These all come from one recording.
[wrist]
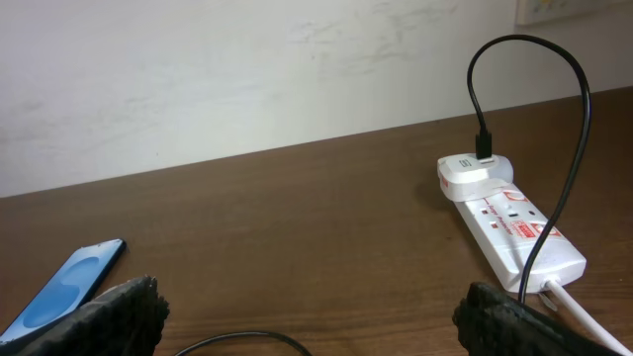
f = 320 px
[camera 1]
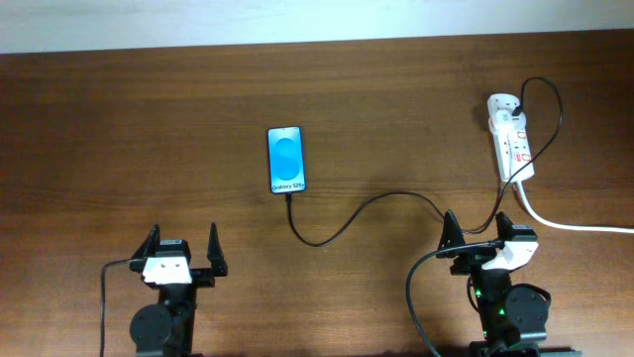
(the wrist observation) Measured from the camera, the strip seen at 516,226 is 0.30 meters away.
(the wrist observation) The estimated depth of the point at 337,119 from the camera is 0.62 meters.
